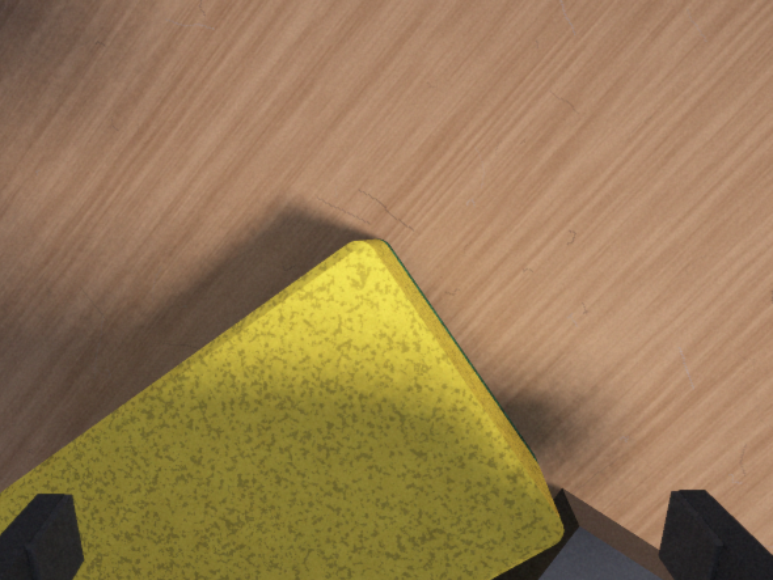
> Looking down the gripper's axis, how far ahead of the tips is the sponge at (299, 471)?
13mm
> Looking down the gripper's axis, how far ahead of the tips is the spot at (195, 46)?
76mm
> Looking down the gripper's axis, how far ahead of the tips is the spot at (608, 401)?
42mm
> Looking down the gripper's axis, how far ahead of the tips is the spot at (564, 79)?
60mm
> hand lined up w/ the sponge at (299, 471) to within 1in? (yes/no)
yes
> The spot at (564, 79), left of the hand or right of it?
right
